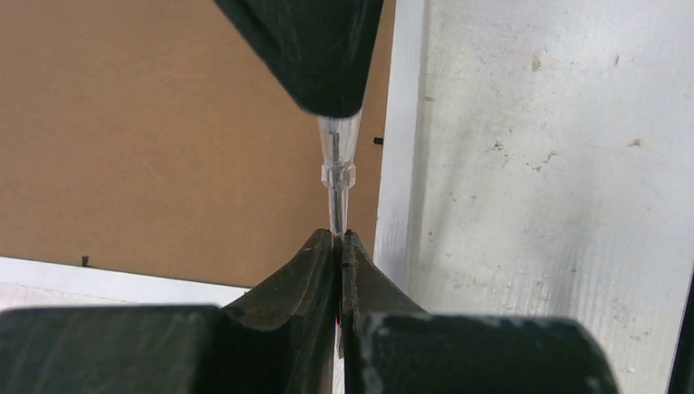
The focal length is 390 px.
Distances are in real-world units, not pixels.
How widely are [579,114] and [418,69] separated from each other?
0.312 ft

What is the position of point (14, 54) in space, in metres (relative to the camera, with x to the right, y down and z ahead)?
(-0.275, -0.118, 0.324)

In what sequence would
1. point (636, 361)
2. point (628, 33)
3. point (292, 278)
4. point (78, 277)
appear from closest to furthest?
point (292, 278) → point (636, 361) → point (628, 33) → point (78, 277)

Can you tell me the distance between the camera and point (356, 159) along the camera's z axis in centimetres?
22.8

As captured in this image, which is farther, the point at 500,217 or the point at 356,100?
the point at 500,217

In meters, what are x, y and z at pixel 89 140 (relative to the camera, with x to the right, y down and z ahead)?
(-0.187, -0.041, 0.285)

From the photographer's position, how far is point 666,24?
0.713ft

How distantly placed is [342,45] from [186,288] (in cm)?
21.1

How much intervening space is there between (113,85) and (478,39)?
10.19 inches

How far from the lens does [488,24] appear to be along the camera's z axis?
24.4cm

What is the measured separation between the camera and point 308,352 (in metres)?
0.076

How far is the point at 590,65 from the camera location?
0.734 ft

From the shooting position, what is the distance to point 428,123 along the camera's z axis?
0.243 m

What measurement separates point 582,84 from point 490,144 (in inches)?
2.44

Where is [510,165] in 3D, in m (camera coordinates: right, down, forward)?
(0.095, -0.018, 0.226)

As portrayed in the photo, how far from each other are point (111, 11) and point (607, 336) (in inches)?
15.59

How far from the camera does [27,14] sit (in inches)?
12.91

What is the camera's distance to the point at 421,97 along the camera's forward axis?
9.12 inches

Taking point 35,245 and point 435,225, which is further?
point 35,245

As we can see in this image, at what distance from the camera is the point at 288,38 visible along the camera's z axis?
0.239 ft

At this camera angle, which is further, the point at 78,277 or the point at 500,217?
the point at 78,277

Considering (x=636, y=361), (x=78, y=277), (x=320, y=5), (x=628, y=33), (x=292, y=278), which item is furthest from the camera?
(x=78, y=277)

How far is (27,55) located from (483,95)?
357 mm
